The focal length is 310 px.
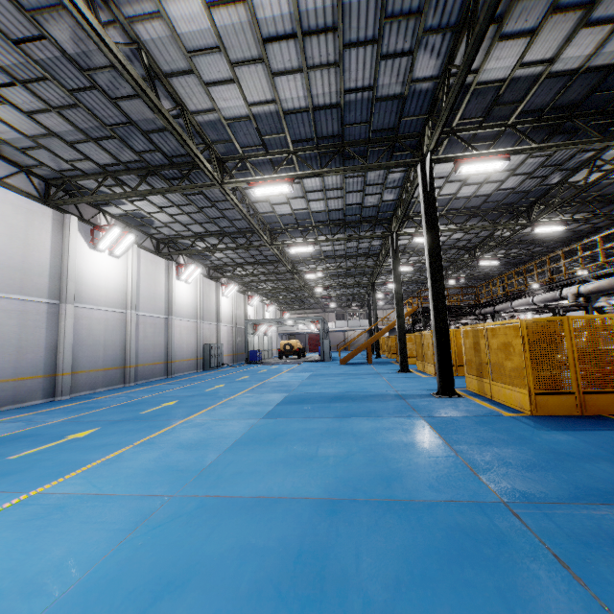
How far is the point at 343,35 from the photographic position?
24.2 feet

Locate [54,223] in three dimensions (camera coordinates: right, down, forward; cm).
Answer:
(-1075, -357, 1305)

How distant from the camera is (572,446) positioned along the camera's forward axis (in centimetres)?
508

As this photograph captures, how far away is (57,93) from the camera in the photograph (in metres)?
8.66

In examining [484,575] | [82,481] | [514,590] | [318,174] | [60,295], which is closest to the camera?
[514,590]

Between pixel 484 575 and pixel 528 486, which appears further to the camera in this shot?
pixel 528 486

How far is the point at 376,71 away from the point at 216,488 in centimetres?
1025

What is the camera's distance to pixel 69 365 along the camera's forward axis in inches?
516

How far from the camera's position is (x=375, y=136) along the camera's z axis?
1109 cm

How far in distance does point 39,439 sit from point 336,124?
12028 mm

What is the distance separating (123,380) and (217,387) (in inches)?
232

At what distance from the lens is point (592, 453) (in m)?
4.76

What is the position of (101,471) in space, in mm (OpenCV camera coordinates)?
(-3281, 2623, 4895)

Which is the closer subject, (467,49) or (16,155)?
(467,49)

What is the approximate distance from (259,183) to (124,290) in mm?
10644

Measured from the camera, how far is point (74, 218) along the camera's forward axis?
13.8 meters

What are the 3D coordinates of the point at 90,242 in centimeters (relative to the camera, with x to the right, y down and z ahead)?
(-1048, -314, 1488)

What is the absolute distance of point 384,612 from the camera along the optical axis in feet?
7.02

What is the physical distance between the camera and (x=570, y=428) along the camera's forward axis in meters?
6.04

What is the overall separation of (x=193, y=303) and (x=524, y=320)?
73.5ft

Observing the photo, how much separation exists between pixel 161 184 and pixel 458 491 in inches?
594

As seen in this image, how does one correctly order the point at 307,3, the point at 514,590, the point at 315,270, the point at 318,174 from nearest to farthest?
the point at 514,590 → the point at 307,3 → the point at 318,174 → the point at 315,270

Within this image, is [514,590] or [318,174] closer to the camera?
[514,590]
